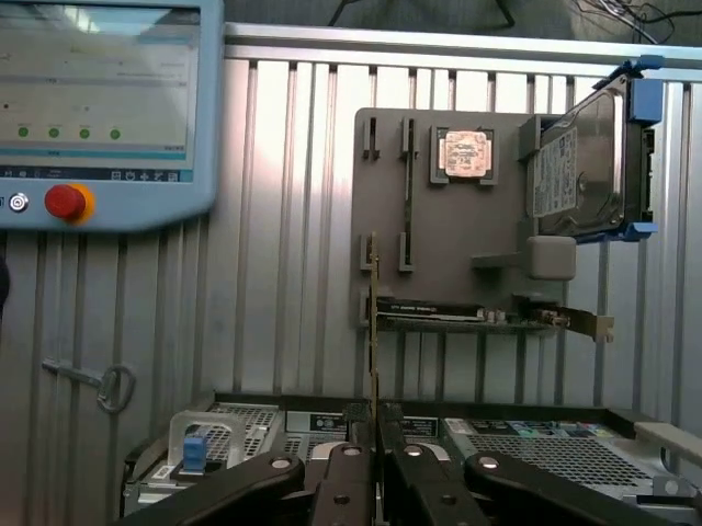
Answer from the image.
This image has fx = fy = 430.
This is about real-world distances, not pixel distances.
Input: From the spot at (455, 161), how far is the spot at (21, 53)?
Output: The straight-line distance between the spot at (455, 161) and the spot at (21, 53) is 41.5 centimetres.
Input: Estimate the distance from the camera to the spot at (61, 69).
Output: The scene depth at the spot at (61, 69) is 39.4 centimetres.
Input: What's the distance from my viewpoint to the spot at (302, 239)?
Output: The z-distance from the camera to the spot at (302, 239) is 42.3 centimetres.
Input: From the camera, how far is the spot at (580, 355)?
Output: In camera coordinates, the spot at (580, 355) has a depth of 42.6 centimetres.
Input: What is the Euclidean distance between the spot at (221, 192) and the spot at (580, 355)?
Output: The distance separating the spot at (221, 192) and the spot at (580, 355) is roughly 39.1 centimetres.
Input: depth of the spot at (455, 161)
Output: The scene depth at the spot at (455, 161) is 40.7 centimetres.
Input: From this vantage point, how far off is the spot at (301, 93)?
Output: Measured from the camera, the spot at (301, 93) is 42.8 centimetres away.
